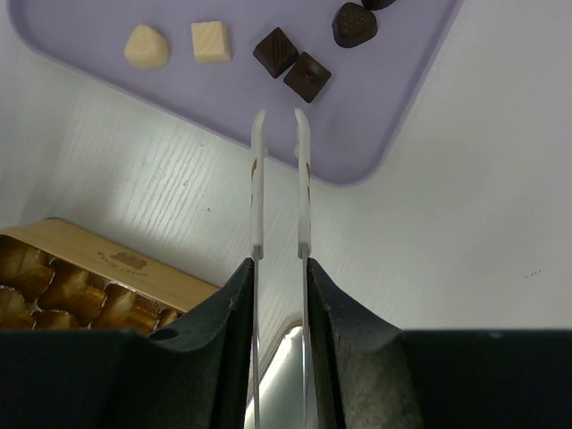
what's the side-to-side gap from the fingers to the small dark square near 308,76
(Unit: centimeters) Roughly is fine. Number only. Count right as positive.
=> 2
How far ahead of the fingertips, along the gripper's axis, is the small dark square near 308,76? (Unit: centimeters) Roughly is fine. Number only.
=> 17
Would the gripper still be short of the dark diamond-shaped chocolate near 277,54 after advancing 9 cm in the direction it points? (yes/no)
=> Yes
